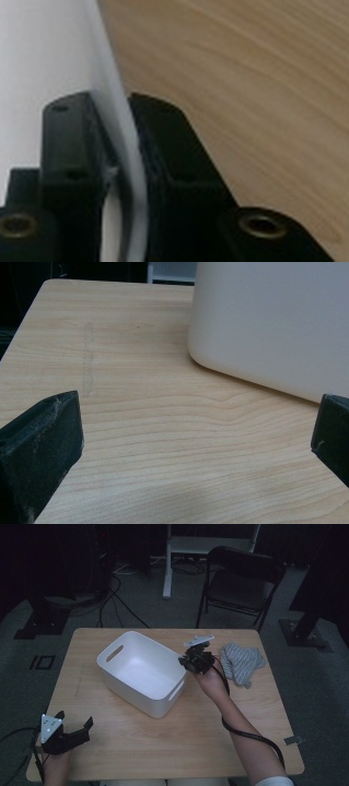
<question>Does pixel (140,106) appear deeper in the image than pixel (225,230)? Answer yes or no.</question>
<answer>Yes.</answer>
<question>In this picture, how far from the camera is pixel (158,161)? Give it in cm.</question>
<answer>8.4 cm.</answer>
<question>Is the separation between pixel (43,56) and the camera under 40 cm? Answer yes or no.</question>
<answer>Yes.</answer>
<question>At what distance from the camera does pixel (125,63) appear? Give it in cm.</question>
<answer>27.3 cm.</answer>
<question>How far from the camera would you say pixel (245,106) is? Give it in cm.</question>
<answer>27.5 cm.</answer>
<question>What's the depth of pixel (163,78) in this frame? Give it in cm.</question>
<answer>27.3 cm.</answer>
